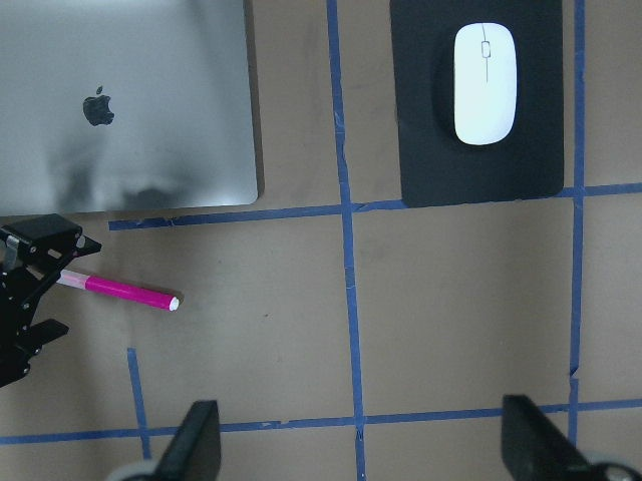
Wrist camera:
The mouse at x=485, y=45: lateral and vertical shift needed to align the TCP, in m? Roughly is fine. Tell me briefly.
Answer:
Move 0.14 metres right and 0.21 metres up.
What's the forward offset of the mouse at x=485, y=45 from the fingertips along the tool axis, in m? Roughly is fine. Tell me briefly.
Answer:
Around 0.30 metres forward.
